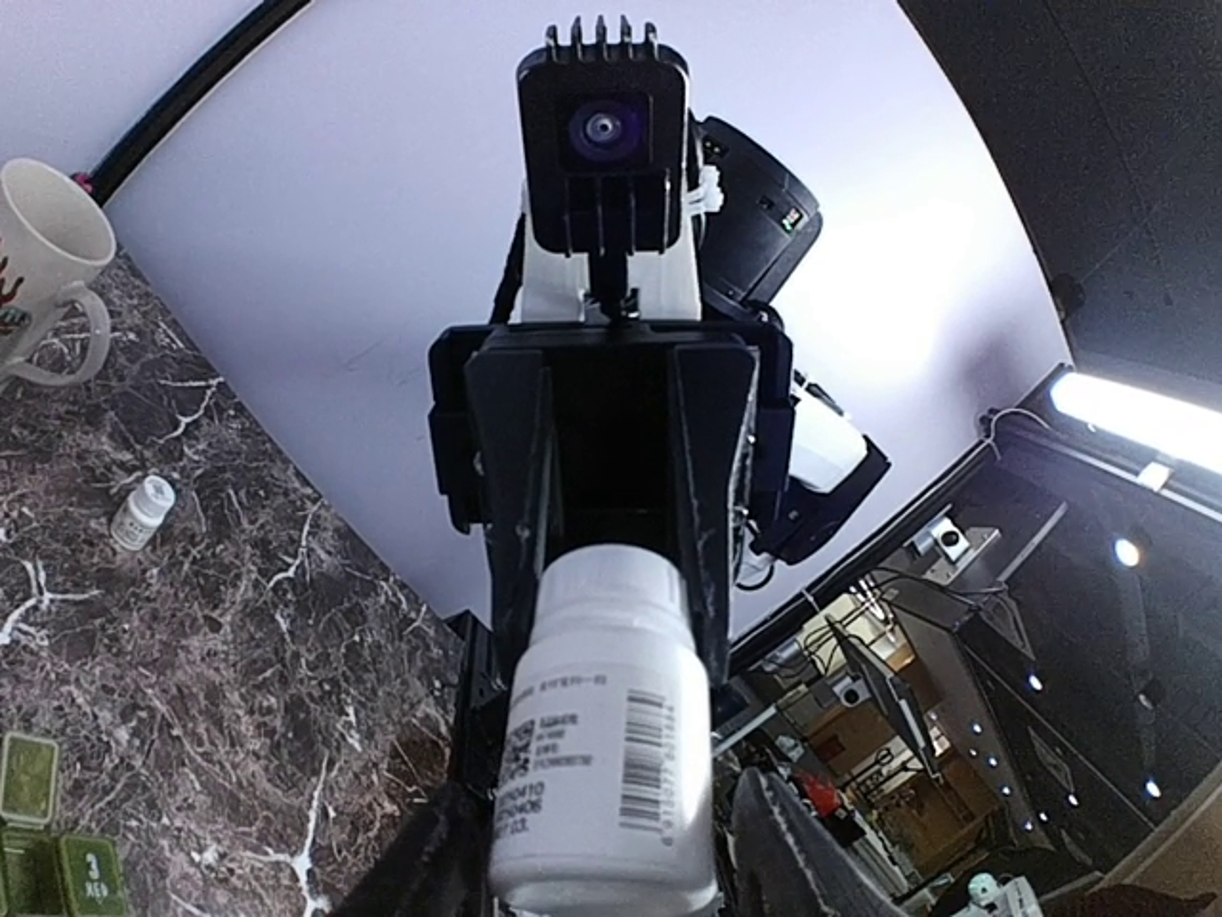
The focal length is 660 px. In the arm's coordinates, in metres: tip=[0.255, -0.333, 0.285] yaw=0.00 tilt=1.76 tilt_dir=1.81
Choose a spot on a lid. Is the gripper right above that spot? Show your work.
Lid: pixel (90, 870)
Where the gripper would land: (610, 809)
Gap right in the picture ~ -0.040 m
Gap up in the picture ~ 0.074 m (as if seen from straight overhead; perspective puts the point's pixel below the landing spot)
Picture right, in the arm's axes = (cos(yaw), sin(yaw)) = (cos(0.00), sin(0.00)) = (1.000, 0.000)
Picture up, in the arm's axes = (-sin(yaw), cos(yaw)) = (0.000, 1.000)
Move = gap right * picture right + gap up * picture up = -0.040 * (1.000, 0.000) + 0.074 * (0.000, 1.000) = (-0.040, 0.074) m
New position = tip + move = (0.255, -0.333) + (-0.040, 0.074) = (0.215, -0.259) m
Distance to move = sqrt((-0.040)**2 + 0.074**2) = 0.084 m
Lined up (within 0.02 m)? 0.084 >= 0.02, so no
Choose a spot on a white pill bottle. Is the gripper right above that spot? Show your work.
White pill bottle: pixel (604, 797)
Where the gripper would land: (610, 809)
Gap right in the picture ~ -0.010 m
Gap up in the picture ~ -0.014 m
Picture right, in the arm's axes = (cos(yaw), sin(yaw)) = (cos(0.00), sin(0.00)) = (1.000, 0.000)
Picture up, in the arm's axes = (-sin(yaw), cos(yaw)) = (0.000, 1.000)
Move = gap right * picture right + gap up * picture up = -0.010 * (1.000, 0.000) + (-0.014) * (0.000, 1.000) = (-0.010, -0.014) m
New position = tip + move = (0.255, -0.333) + (-0.010, -0.014) = (0.245, -0.347) m
Distance to move = sqrt((-0.010)**2 + (-0.014)**2) = 0.017 m
Lined up (within 0.02 m)? 0.017 < 0.02, so yes
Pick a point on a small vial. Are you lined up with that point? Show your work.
Small vial: pixel (142, 514)
Where the gripper would land: (610, 809)
Gap right in the picture ~ -0.183 m
Gap up in the picture ~ 0.259 m
Picture right, in the arm's axes = (cos(yaw), sin(yaw)) = (cos(0.00), sin(0.00)) = (1.000, 0.000)
Picture up, in the arm's axes = (-sin(yaw), cos(yaw)) = (0.000, 1.000)
Move = gap right * picture right + gap up * picture up = -0.183 * (1.000, 0.000) + 0.259 * (0.000, 1.000) = (-0.183, 0.259) m
New position = tip + move = (0.255, -0.333) + (-0.183, 0.259) = (0.072, -0.074) m
Distance to move = sqrt((-0.183)**2 + 0.259**2) = 0.317 m
Lined up (within 0.02 m)? 0.317 >= 0.02, so no
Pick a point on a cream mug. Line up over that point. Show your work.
Cream mug: pixel (58, 266)
Where the gripper would land: (610, 809)
Gap right in the picture ~ -0.295 m
Gap up in the picture ~ 0.181 m
Picture right, in the arm's axes = (cos(yaw), sin(yaw)) = (cos(0.00), sin(0.00)) = (1.000, 0.000)
Picture up, in the arm's axes = (-sin(yaw), cos(yaw)) = (0.000, 1.000)
Move = gap right * picture right + gap up * picture up = -0.295 * (1.000, 0.000) + 0.181 * (0.000, 1.000) = (-0.295, 0.181) m
New position = tip + move = (0.255, -0.333) + (-0.295, 0.181) = (-0.040, -0.152) m
Distance to move = sqrt((-0.295)**2 + 0.181**2) = 0.346 m
Lined up before the move (within 0.02 m)? 0.346 >= 0.02, so no
